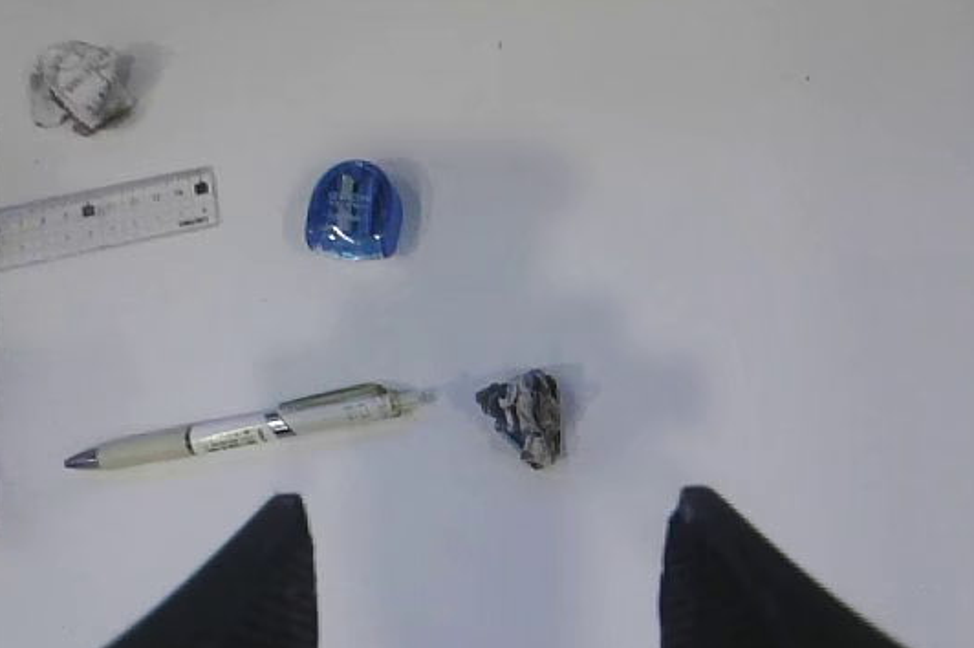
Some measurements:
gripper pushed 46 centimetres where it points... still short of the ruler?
no
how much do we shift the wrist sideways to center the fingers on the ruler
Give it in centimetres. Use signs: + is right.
-13.2
